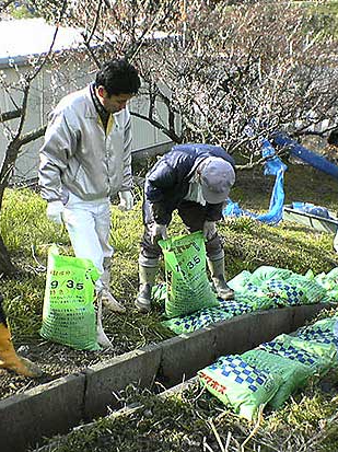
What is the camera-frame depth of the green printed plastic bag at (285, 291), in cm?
482.8
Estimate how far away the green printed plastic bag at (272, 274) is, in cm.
519.9
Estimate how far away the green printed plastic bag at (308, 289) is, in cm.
499.2
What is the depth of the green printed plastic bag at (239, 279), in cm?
521.3
